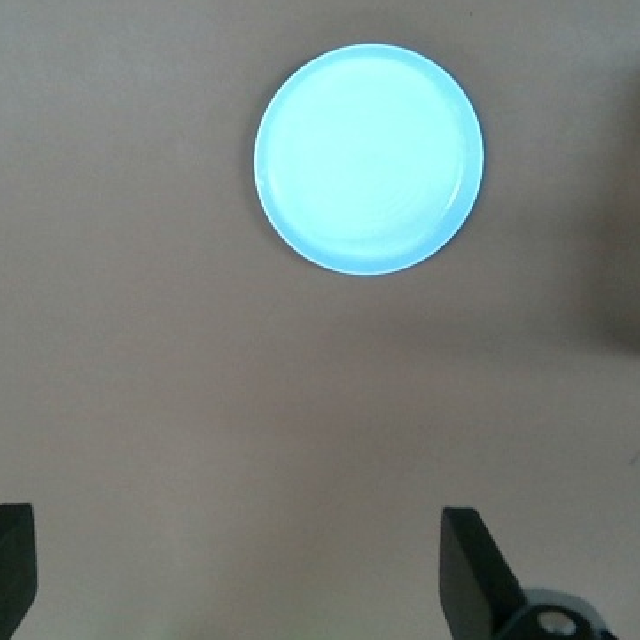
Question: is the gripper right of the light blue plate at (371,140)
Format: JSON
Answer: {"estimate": false}

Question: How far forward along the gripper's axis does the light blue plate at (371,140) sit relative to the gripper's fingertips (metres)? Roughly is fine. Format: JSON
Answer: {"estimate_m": 0.41}

